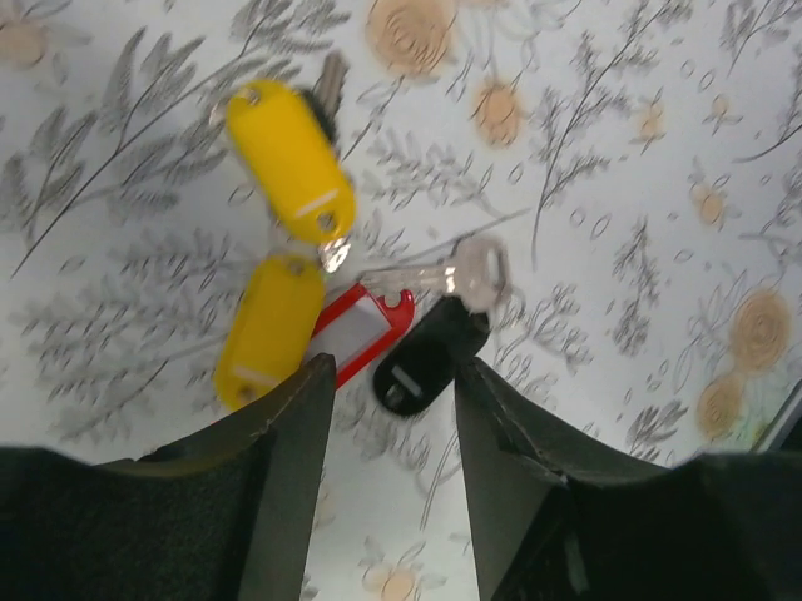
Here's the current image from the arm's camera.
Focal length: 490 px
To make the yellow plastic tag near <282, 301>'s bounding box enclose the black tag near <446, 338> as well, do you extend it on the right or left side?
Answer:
right
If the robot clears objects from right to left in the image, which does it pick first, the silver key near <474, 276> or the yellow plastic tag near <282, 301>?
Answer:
the silver key
